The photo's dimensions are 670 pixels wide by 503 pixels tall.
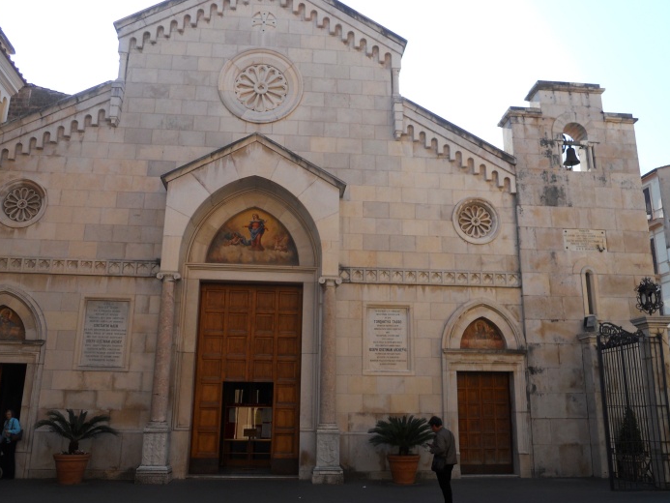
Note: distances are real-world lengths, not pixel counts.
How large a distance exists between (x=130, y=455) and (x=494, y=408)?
9.64 meters

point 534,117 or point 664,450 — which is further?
point 534,117

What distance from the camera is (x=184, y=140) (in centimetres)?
1770

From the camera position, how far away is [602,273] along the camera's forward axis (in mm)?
17505

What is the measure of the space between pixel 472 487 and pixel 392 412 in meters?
2.77

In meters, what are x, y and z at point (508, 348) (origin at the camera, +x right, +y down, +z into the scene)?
(4.77, 2.68, 16.95)

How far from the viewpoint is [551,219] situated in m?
17.9

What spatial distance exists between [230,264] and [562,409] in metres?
9.84

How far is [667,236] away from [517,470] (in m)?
29.5

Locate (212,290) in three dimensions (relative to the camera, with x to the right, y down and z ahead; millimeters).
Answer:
(-3428, 1091, 17254)

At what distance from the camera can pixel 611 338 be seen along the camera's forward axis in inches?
599

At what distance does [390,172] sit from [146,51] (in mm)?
8110

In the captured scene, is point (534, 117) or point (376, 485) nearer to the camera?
point (376, 485)

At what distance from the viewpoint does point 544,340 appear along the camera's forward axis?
17.0 metres

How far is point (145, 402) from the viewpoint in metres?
15.9

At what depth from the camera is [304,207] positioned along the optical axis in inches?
659

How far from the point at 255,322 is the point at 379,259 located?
12.7 ft

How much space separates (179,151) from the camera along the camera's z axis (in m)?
17.6

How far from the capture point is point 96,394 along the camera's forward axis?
1593 centimetres

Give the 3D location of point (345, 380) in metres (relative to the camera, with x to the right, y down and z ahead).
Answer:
(0.28, 3.41, 16.33)

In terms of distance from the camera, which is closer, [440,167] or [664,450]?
[664,450]
